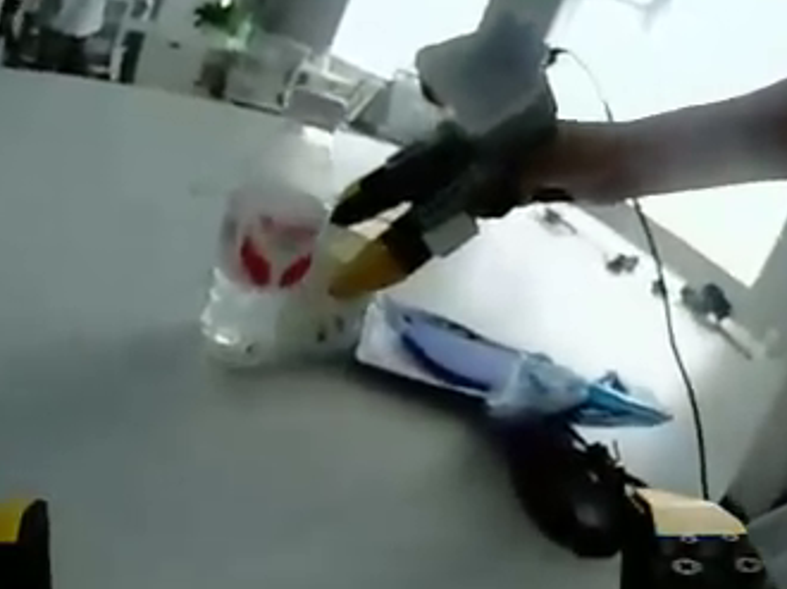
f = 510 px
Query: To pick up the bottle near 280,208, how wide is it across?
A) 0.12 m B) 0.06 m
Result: B
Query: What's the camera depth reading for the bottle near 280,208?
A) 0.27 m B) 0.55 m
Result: A
